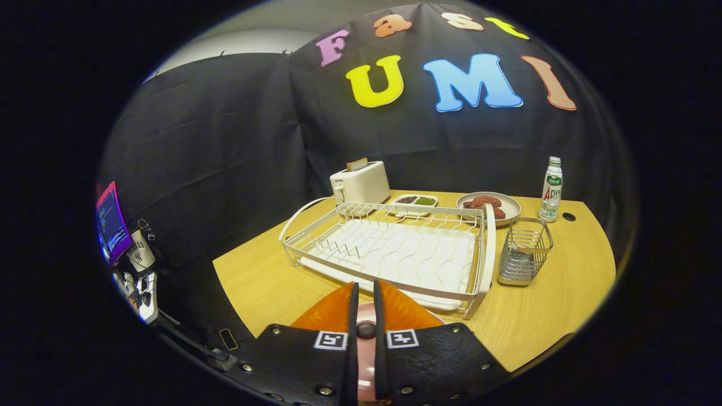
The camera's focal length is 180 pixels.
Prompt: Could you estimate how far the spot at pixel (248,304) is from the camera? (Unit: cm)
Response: 26.1 cm or so.

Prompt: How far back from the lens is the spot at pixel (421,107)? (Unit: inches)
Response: I'd estimate 23.1 in.

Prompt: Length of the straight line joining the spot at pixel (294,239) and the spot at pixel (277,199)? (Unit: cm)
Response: Around 62.5 cm, point to point.

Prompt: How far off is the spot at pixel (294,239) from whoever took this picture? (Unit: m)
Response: 0.385 m or so.

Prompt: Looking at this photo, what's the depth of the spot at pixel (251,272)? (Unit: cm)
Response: 37.5 cm or so.

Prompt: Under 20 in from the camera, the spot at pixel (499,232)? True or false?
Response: true

